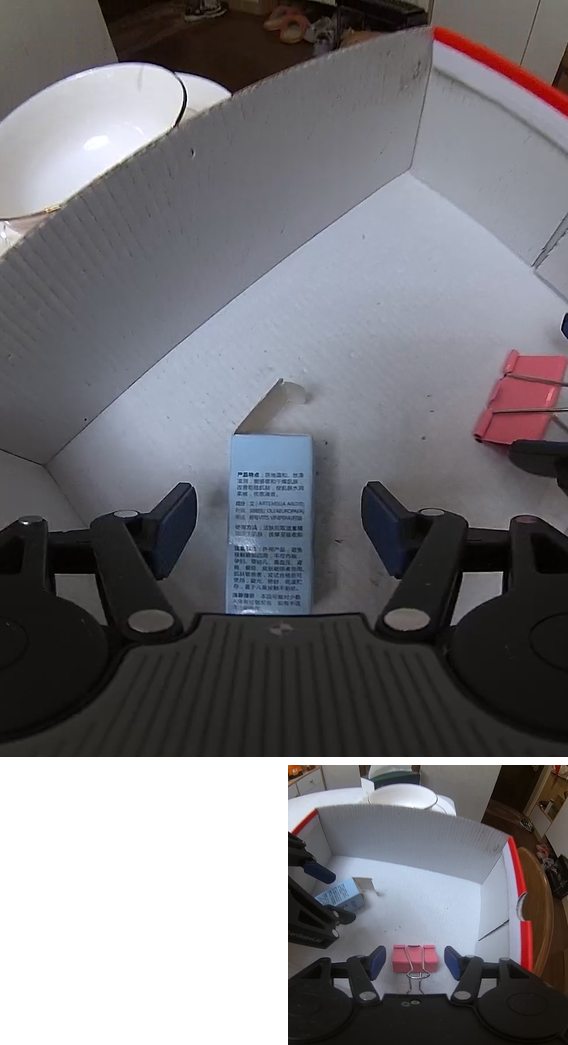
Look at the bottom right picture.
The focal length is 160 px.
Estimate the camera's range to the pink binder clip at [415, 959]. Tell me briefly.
172 mm from the camera.

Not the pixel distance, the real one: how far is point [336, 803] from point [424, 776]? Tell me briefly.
Around 789 mm.

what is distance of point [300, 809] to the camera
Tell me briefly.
It's about 342 mm away.

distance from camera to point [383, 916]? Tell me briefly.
Approximately 210 mm.

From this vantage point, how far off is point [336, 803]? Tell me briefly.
About 349 mm.

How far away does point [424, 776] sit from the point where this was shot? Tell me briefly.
About 831 mm from the camera.

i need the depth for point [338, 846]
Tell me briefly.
Its depth is about 229 mm.

